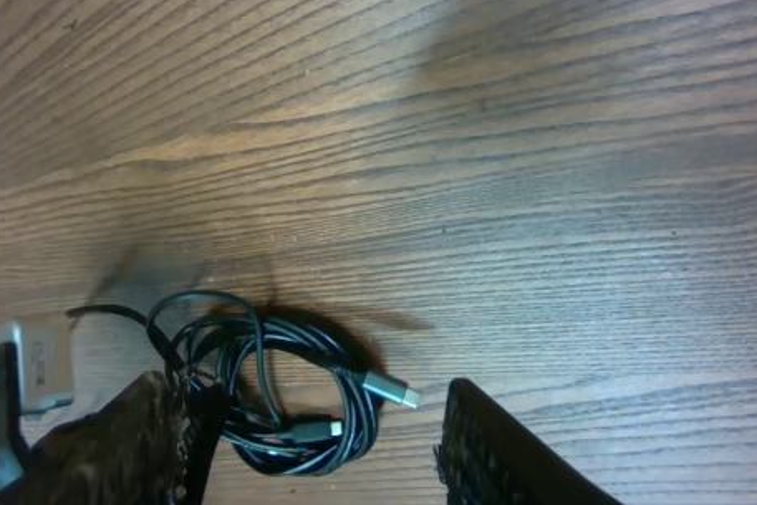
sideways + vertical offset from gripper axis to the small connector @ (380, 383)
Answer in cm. right 3.3, down 13.8
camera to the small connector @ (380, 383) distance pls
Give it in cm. 29.2
